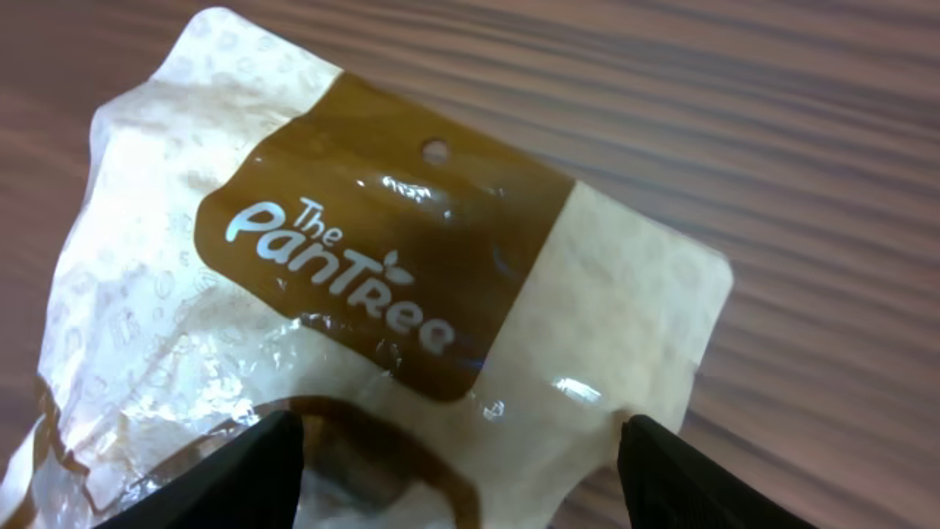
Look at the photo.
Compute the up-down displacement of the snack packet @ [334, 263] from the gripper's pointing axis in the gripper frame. up by 2.7 cm
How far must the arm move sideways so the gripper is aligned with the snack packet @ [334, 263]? left by 2.9 cm
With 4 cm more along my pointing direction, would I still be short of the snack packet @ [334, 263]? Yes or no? no
